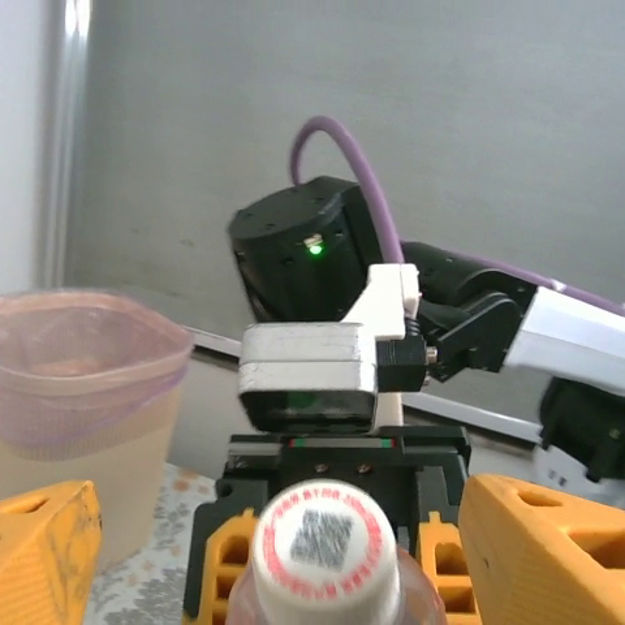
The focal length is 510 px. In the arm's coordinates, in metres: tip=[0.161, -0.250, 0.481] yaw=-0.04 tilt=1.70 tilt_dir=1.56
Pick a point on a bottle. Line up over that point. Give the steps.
Bottle: at (328, 565)
Where the gripper would land: (270, 552)
Offset right in the picture: about 0.011 m
Offset up in the picture: about -0.003 m
Picture right, in the arm's axes = (cos(yaw), sin(yaw)) = (cos(-0.04), sin(-0.04)) = (0.999, -0.040)
Picture up, in the arm's axes = (-sin(yaw), cos(yaw)) = (0.040, 0.999)
Move = offset right * picture right + offset up * picture up = 0.011 * (0.999, -0.040) + (-0.003) * (0.040, 0.999) = (0.011, -0.003) m
New position = tip + move = (0.161, -0.250) + (0.011, -0.003) = (0.172, -0.253) m
Length of the move = sqrt(0.011^2 + (-0.003)^2) = 0.011 m
Already lined up (within 0.02 m)? 0.011 < 0.02, so yes
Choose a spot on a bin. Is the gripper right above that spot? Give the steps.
Bin: at (70, 376)
Where the gripper would land: (270, 552)
Offset right in the picture: about -0.176 m
Offset up in the picture: about 0.371 m
Picture right, in the arm's axes = (cos(yaw), sin(yaw)) = (cos(-0.04), sin(-0.04)) = (0.999, -0.040)
Picture up, in the arm's axes = (-sin(yaw), cos(yaw)) = (0.040, 0.999)
Move = offset right * picture right + offset up * picture up = -0.176 * (0.999, -0.040) + 0.371 * (0.040, 0.999) = (-0.161, 0.378) m
New position = tip + move = (0.161, -0.250) + (-0.161, 0.378) = (0.000, 0.128) m
Length of the move = sqrt((-0.161)^2 + 0.378^2) = 0.411 m
Lined up (within 0.02 m)? 0.411 >= 0.02, so no
